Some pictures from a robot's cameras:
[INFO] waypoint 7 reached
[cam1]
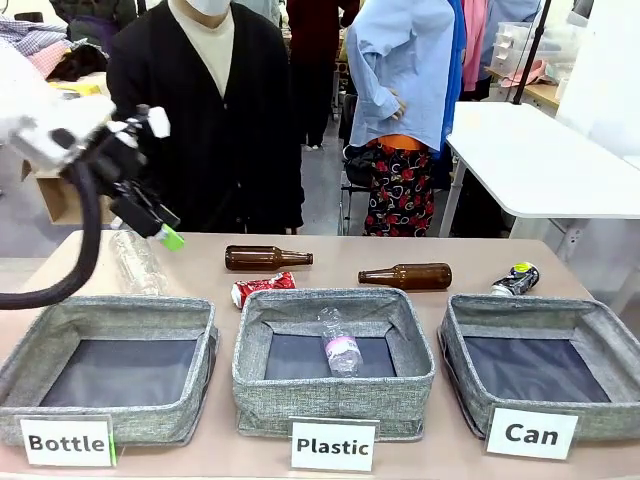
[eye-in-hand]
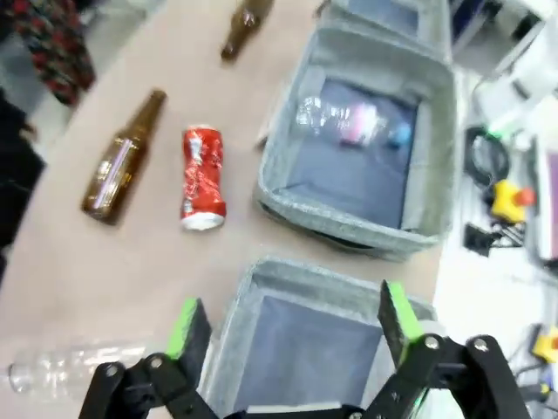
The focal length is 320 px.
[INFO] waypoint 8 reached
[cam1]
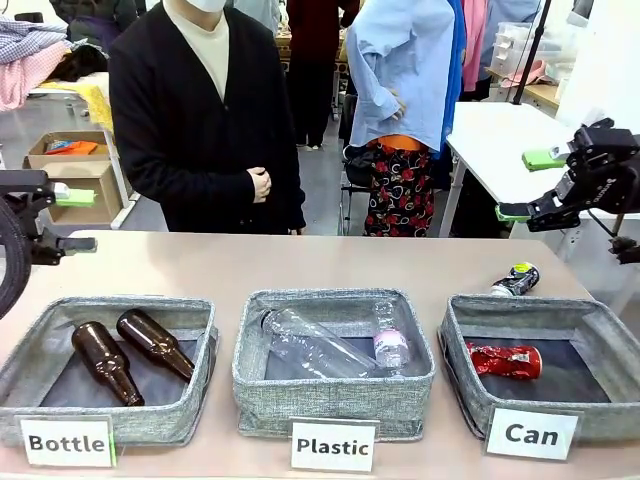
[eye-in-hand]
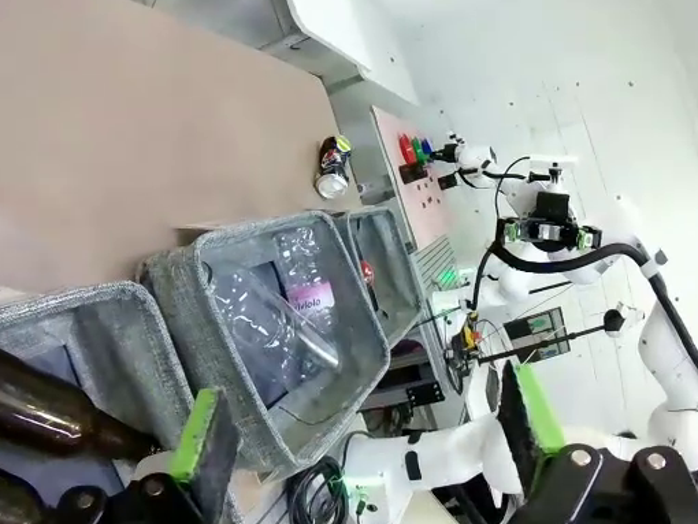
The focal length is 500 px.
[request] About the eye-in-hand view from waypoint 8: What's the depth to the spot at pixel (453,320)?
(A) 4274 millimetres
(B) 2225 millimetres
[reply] (B)
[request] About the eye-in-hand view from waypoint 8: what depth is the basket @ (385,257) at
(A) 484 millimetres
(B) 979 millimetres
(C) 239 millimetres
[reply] (B)
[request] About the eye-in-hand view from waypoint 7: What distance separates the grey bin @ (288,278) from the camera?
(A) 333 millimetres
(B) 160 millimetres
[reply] (A)
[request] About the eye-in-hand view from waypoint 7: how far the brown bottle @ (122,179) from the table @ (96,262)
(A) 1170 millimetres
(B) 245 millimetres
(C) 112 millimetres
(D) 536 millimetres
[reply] (C)
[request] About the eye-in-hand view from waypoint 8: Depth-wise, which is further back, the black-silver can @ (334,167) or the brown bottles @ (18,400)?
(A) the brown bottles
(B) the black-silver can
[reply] (B)
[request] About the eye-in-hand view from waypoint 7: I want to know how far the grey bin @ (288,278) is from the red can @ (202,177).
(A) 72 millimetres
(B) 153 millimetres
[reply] (B)
